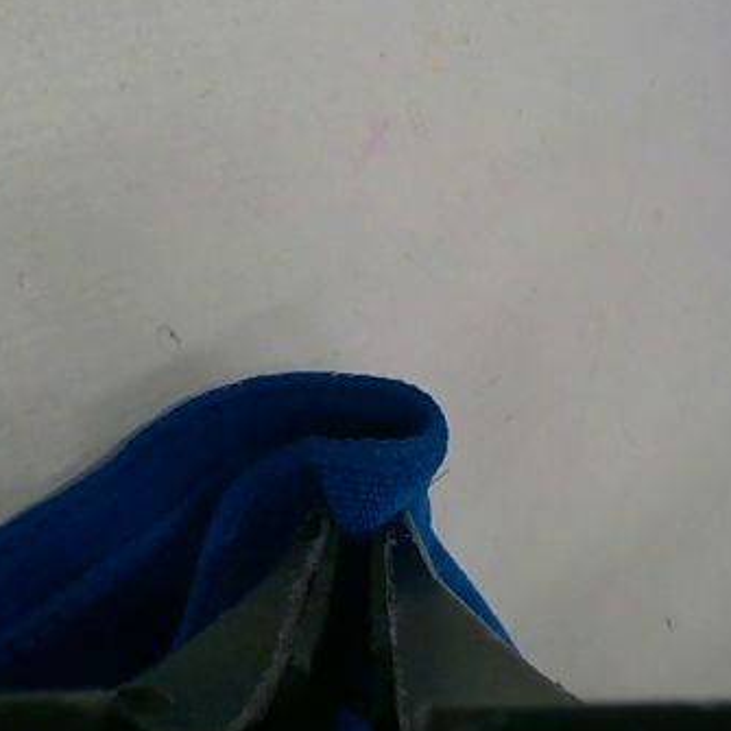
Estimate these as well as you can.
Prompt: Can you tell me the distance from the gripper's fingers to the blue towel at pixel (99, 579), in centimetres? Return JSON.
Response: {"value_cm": 4.4}

